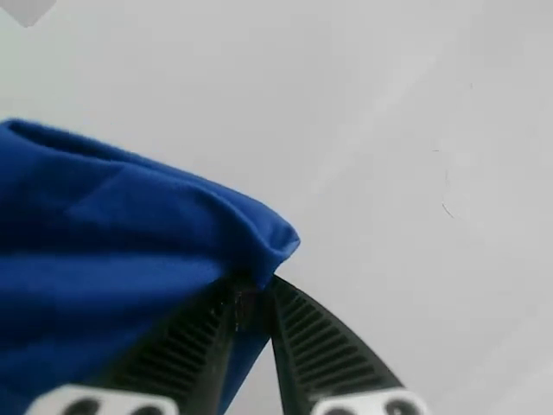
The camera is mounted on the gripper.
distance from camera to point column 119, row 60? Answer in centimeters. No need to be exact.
I'd say 45 cm.
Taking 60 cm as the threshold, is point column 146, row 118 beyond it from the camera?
No.
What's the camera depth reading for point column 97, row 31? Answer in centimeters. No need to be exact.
Depth: 46 cm.
